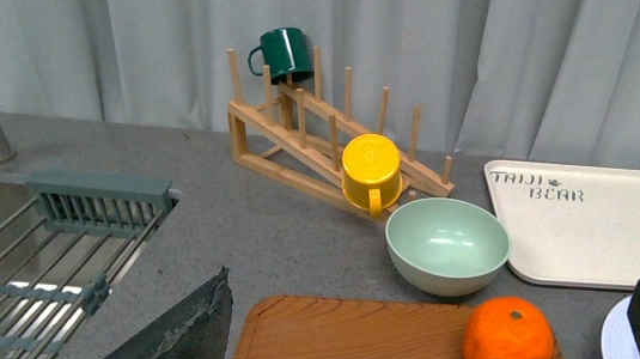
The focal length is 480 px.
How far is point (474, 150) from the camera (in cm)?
80.1
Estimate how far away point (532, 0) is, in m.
0.656
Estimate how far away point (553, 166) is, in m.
0.773
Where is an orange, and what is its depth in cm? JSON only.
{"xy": [509, 341], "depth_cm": 37.6}
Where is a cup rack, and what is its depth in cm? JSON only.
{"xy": [275, 132], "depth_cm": 65.6}
